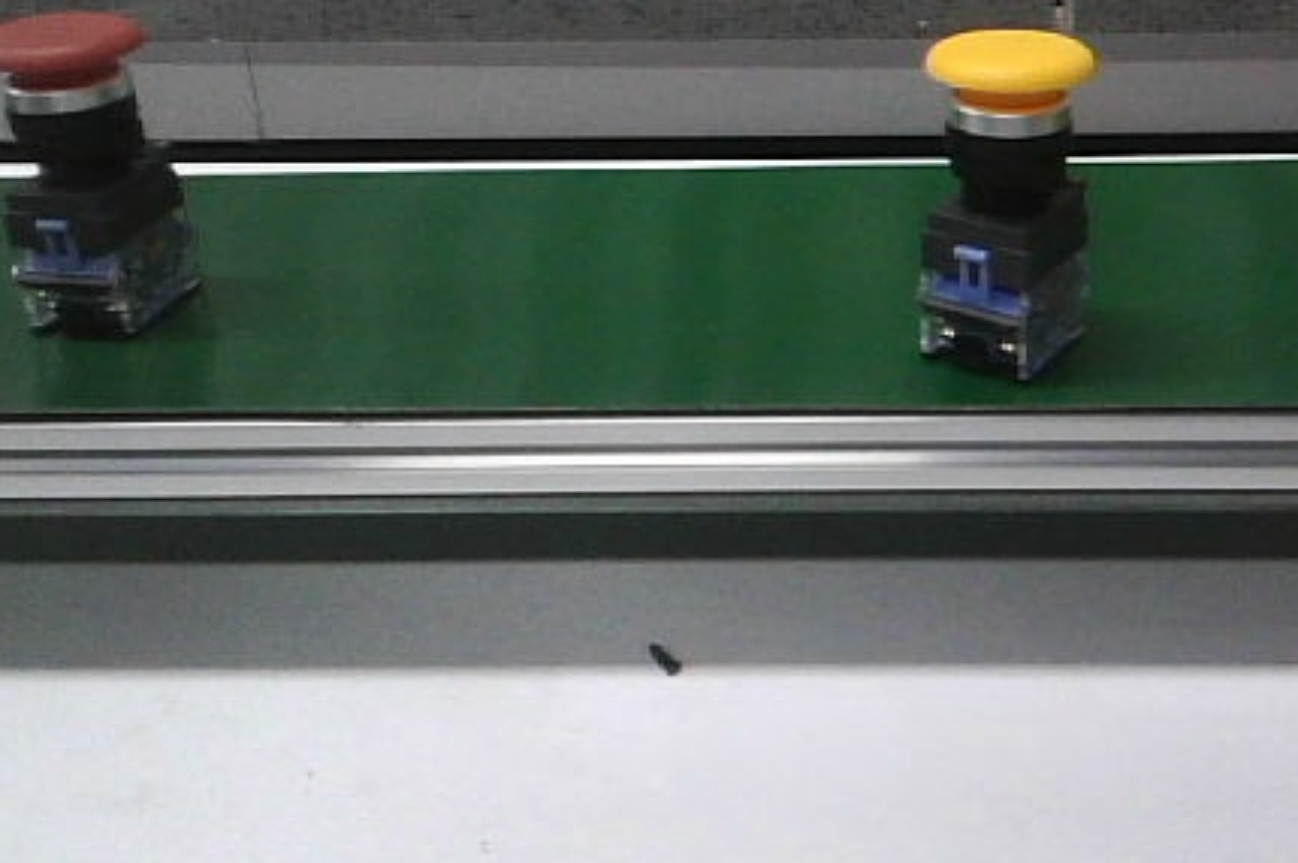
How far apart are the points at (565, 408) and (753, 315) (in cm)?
6.1
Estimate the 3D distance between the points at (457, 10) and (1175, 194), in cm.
35.4
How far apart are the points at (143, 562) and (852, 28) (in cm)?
37.5
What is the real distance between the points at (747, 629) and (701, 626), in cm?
1.1
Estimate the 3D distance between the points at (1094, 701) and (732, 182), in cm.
19.8
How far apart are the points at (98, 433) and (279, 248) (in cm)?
9.0
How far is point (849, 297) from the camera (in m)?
0.392
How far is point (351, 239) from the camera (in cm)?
42.7
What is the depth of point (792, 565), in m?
0.399
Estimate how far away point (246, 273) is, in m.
0.410
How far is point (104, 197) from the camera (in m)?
0.374
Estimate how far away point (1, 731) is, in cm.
34.3
